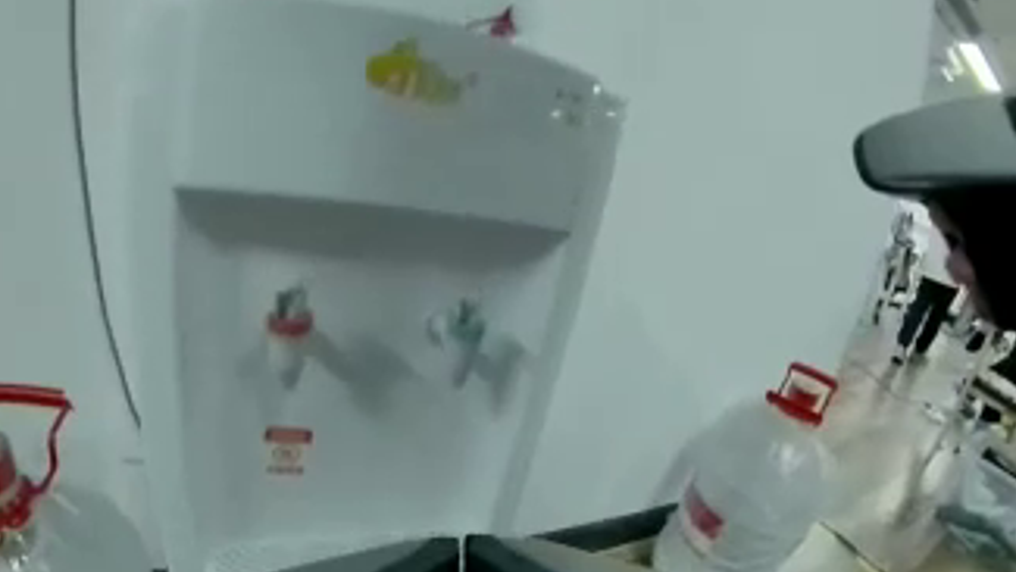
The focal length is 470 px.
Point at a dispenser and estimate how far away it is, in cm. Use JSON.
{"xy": [373, 311], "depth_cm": 30.7}
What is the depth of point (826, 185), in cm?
80.4
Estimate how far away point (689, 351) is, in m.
0.820
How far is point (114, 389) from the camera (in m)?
0.475
